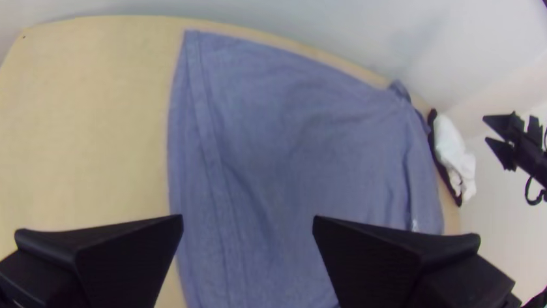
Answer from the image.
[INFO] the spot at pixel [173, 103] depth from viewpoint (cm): 26.2
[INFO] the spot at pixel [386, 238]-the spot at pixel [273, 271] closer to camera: spot at pixel [386, 238]
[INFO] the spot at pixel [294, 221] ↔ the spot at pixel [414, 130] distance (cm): 44.1
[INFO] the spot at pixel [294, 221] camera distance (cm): 28.3
